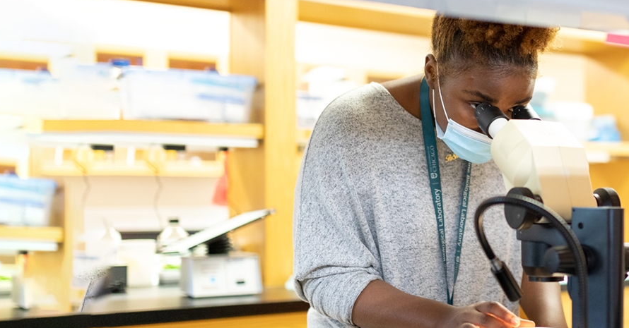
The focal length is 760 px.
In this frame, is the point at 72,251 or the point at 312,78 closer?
the point at 72,251

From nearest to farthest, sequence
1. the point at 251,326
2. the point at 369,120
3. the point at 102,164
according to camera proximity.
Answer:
the point at 369,120
the point at 251,326
the point at 102,164

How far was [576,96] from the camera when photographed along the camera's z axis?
14.6ft

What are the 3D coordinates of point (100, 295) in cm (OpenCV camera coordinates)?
(-75, 46, 271)

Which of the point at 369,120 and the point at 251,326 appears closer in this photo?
the point at 369,120

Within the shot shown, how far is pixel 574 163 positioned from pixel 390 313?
15.7 inches

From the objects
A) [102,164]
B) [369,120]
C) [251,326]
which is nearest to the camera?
[369,120]

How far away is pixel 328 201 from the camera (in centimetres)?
135

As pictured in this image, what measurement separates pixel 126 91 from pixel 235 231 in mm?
740

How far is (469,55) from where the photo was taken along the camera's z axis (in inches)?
51.5

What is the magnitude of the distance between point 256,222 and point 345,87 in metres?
0.80

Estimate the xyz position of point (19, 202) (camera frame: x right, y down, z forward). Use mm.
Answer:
(-987, 129, 2614)

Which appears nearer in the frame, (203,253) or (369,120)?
(369,120)

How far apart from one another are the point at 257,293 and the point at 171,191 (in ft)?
2.72

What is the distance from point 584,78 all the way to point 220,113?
7.99 ft

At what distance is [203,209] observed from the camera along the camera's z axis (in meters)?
3.45

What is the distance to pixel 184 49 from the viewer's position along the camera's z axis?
11.4 ft

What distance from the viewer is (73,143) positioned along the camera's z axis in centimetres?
290

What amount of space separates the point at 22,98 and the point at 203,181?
932 millimetres

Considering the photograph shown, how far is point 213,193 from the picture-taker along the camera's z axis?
3458 mm

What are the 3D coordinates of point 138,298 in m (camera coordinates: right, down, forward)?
(-0.61, 0.47, 2.71)

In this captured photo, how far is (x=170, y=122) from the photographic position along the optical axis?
286 centimetres

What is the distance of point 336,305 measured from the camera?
1286 mm
